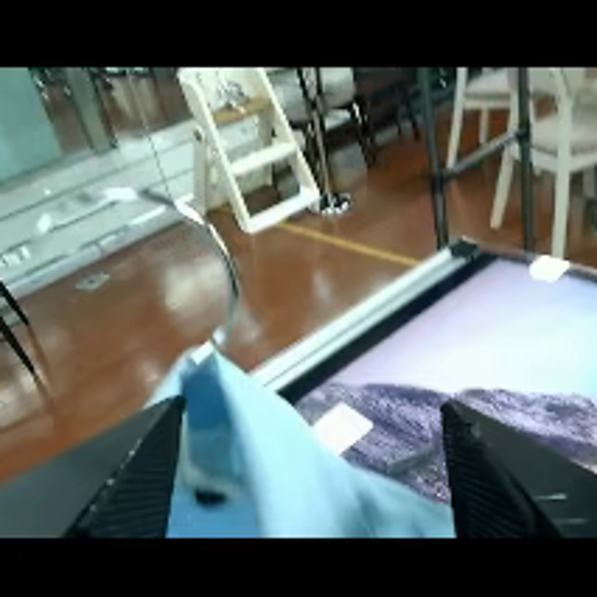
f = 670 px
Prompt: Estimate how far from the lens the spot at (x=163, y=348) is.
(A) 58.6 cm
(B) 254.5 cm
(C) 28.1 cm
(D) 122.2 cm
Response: B

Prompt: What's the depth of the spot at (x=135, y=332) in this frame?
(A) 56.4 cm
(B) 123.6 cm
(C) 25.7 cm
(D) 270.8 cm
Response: D

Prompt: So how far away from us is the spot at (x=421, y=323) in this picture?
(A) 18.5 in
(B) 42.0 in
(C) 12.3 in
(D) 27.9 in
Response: B

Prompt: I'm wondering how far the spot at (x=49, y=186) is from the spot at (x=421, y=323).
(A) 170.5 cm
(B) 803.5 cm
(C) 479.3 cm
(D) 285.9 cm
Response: D

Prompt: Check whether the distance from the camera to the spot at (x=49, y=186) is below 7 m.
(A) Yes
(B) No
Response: A

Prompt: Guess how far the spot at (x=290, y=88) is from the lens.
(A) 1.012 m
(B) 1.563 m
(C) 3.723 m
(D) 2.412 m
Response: C

